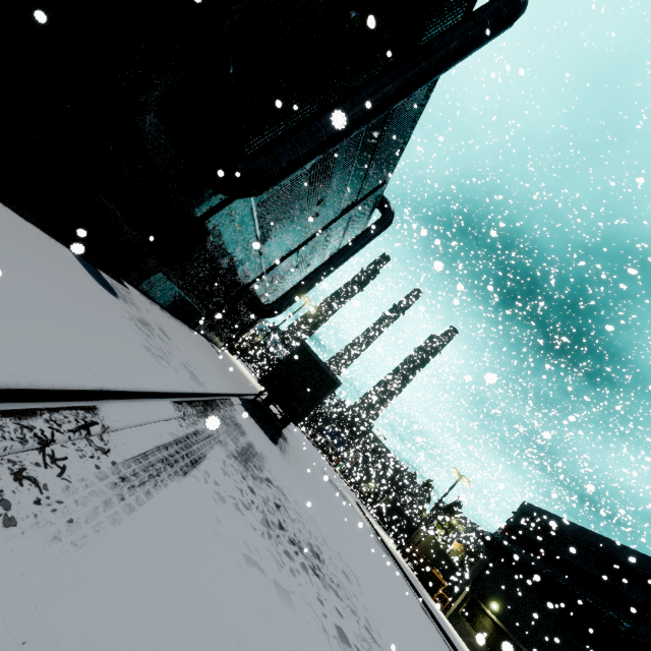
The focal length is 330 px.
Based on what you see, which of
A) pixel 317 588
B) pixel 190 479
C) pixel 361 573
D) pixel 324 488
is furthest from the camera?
pixel 324 488

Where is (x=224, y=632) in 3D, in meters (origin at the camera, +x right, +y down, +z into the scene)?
(-0.89, 2.69, 2.85)

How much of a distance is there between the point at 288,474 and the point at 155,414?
8.11 m

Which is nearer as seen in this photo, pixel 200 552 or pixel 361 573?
pixel 200 552

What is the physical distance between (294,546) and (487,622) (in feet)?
82.1

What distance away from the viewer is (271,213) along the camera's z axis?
44.6ft

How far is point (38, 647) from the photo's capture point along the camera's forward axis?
1612 millimetres

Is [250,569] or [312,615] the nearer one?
[250,569]

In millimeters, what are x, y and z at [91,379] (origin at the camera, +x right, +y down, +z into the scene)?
(-2462, 571, 3418)

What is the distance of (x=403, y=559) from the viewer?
2991 centimetres

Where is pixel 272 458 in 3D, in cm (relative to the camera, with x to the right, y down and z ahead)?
(-186, 463, 1135)

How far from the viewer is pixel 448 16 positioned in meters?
11.2

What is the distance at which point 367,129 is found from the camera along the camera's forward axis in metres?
14.0

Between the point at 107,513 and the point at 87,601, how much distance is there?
77 cm

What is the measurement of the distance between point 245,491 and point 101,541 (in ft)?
13.4

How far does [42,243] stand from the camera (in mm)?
5539

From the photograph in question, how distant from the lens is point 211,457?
5910mm

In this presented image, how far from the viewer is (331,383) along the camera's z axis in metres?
15.1

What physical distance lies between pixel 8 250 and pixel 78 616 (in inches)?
167

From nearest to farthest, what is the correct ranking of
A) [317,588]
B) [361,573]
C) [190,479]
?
[190,479], [317,588], [361,573]

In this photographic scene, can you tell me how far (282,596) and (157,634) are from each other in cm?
257

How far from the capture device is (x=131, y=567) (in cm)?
250

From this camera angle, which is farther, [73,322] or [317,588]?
[317,588]
